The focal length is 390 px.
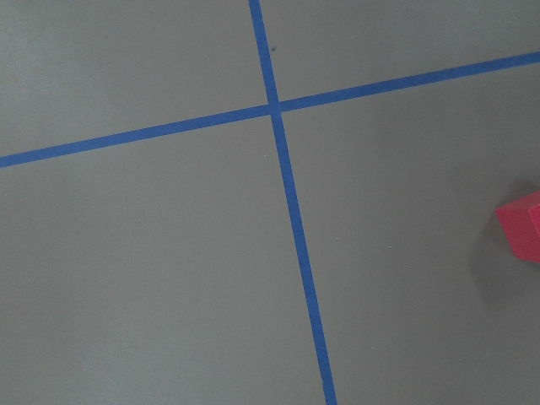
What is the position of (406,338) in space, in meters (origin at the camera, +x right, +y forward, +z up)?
(0.125, 0.359, -0.123)

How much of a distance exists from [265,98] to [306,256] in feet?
0.498

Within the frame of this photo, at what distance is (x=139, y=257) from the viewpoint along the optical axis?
0.367 m

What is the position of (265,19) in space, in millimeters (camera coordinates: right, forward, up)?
(-4, 366, 173)

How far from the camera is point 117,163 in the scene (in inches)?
14.51

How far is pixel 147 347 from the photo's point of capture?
36.6 cm

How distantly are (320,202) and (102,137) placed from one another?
0.214 m

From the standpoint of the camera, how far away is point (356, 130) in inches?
14.27

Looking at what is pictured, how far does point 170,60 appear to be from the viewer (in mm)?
368

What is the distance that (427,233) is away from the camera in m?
0.359

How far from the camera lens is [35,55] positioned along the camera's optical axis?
37.2cm

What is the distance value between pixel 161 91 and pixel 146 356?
249 millimetres

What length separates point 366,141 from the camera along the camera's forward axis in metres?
0.362

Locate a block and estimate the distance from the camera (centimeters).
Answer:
(521,226), 32.7 centimeters

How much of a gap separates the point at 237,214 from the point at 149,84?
0.485ft
